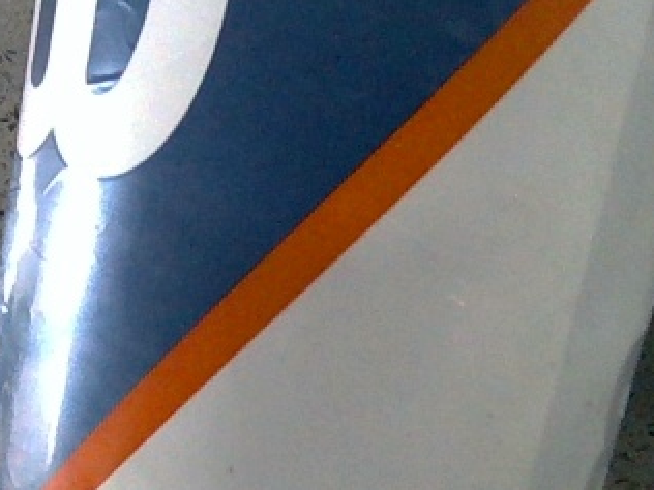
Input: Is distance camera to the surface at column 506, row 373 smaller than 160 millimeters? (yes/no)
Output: Yes
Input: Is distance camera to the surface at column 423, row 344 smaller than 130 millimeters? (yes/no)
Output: Yes
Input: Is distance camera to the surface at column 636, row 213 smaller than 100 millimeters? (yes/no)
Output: Yes
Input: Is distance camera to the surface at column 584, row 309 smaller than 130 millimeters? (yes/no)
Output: Yes
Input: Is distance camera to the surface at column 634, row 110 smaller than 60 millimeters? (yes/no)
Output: No
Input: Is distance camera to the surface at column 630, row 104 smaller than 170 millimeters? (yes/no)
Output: Yes
